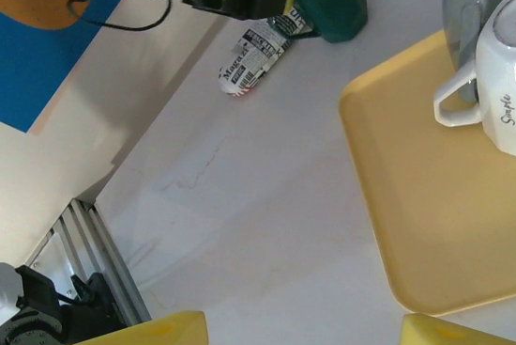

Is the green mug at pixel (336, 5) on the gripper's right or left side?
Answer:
right
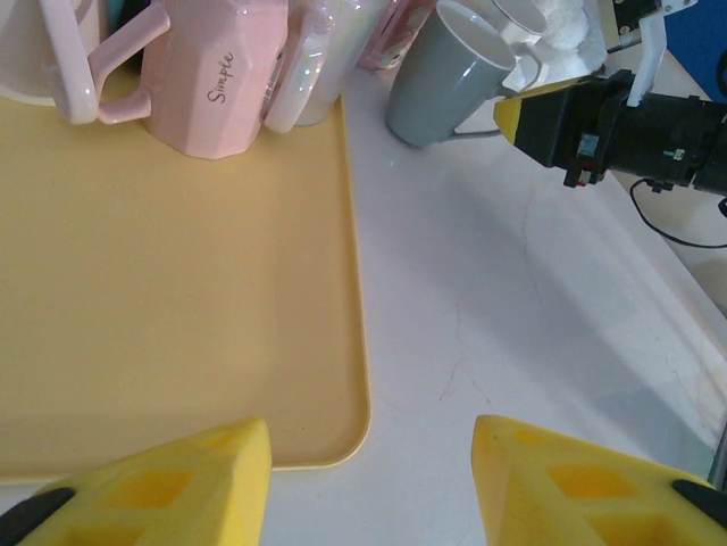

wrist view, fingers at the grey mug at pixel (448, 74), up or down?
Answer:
up
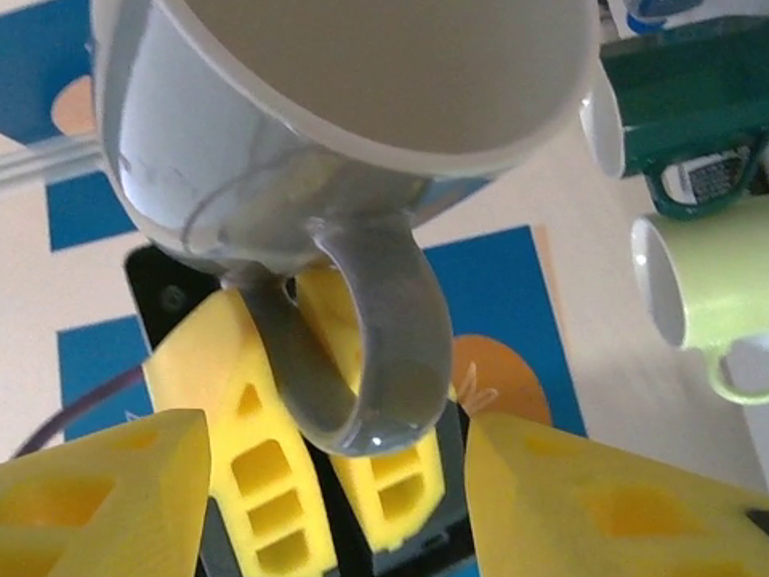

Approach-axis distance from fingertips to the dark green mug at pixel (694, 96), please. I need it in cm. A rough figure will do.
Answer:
27 centimeters
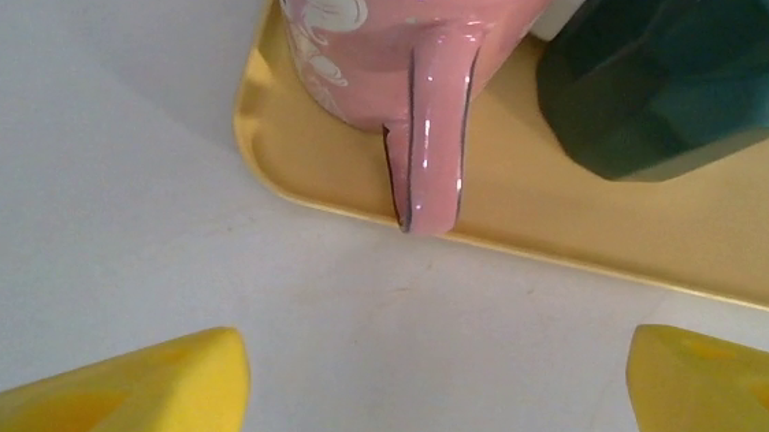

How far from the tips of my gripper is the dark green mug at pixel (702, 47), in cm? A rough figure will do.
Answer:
11 centimeters
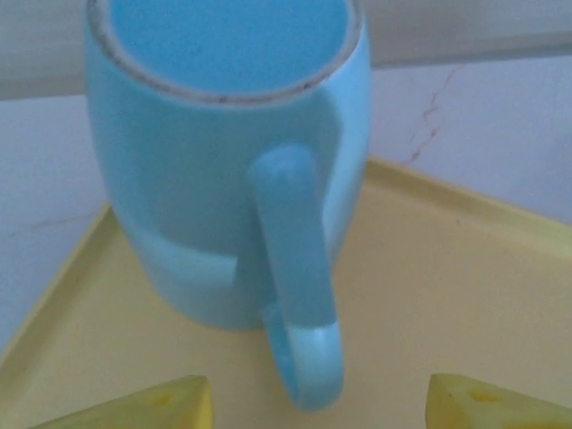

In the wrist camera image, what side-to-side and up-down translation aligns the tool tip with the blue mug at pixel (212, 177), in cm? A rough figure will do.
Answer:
left: 2 centimeters, up: 4 centimeters
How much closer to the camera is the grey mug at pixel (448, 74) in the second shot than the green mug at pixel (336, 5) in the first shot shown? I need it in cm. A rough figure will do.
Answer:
6 centimeters
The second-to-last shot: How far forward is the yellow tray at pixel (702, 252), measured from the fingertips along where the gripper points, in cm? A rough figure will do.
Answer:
12 centimeters
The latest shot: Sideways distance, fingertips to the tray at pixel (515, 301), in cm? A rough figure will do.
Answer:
right: 8 centimeters
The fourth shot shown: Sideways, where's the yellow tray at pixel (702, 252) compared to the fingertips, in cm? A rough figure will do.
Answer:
right: 11 centimeters
